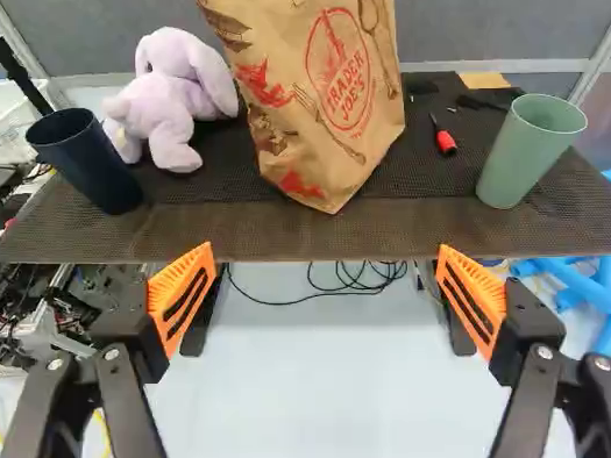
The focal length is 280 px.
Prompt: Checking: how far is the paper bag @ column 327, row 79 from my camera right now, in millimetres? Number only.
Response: 437

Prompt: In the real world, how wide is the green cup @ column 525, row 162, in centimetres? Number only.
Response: 9.0

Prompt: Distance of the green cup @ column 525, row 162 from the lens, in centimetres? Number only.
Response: 39.2

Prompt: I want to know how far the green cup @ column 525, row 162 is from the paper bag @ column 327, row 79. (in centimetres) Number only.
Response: 31.6

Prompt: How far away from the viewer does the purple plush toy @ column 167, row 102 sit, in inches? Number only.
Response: 20.7

